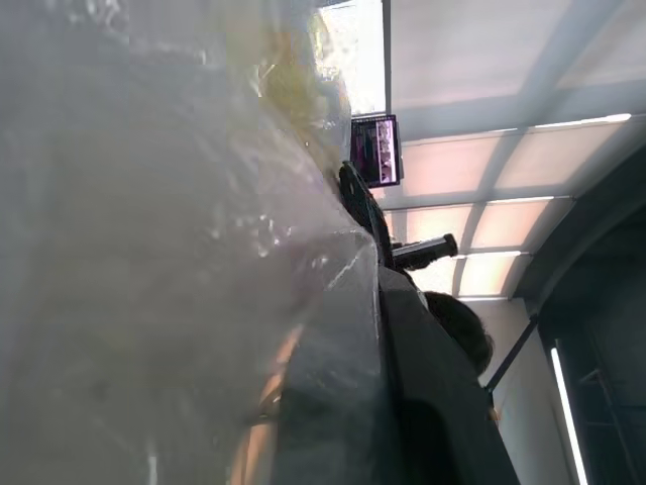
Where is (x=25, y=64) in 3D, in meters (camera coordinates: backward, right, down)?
(-0.126, -0.095, -0.058)

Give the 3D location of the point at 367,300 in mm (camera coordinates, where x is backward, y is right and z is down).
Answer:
(-76, 8, 10)

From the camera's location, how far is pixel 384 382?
0.234 ft

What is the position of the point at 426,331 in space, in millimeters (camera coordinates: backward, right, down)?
(-72, 19, 16)

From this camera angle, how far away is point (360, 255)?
76mm

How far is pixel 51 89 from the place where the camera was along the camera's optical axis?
0.13m

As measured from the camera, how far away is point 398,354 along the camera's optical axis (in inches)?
2.65

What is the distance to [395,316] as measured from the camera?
7.2 cm

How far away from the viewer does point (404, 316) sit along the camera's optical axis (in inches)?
2.87

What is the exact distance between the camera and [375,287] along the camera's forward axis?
0.08 meters

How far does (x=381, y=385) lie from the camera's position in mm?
72

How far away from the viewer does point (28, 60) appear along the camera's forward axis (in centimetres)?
12.7
